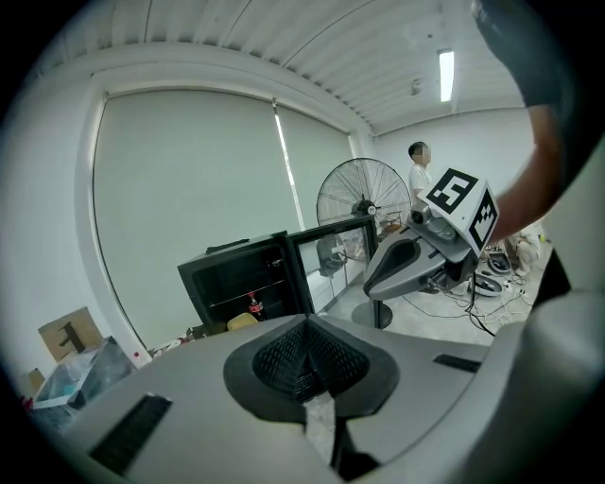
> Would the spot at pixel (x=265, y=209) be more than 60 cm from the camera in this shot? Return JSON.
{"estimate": true}
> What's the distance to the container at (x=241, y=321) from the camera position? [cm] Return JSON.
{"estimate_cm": 59.5}
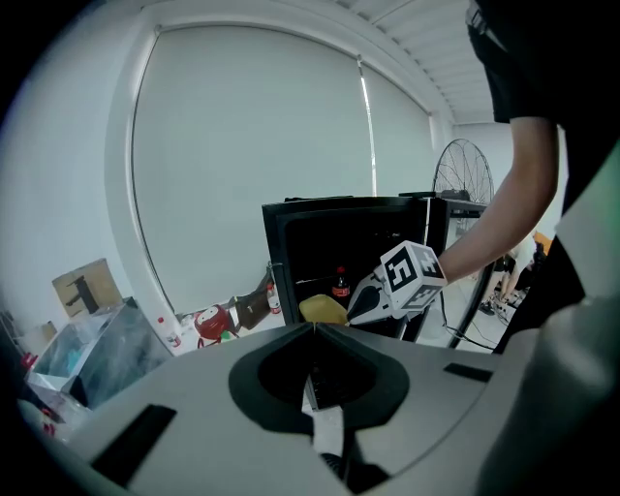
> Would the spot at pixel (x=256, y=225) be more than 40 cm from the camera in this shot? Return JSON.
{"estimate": true}
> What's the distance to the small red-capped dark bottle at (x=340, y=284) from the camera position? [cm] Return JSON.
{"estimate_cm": 47.7}
